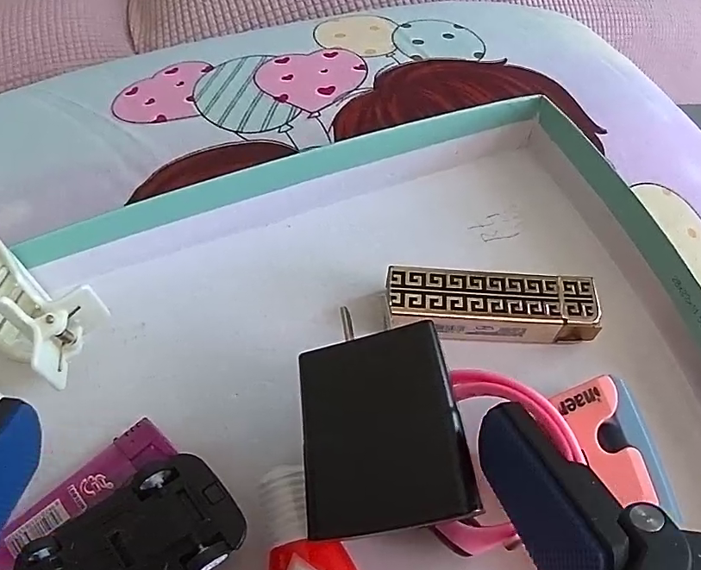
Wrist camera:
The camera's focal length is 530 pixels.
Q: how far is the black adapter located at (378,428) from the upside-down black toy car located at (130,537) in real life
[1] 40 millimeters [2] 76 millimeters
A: 2
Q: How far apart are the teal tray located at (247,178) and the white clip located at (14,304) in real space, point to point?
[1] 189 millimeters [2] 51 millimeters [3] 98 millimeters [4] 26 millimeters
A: 3
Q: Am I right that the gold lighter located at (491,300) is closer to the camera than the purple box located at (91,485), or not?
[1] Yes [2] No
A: 2
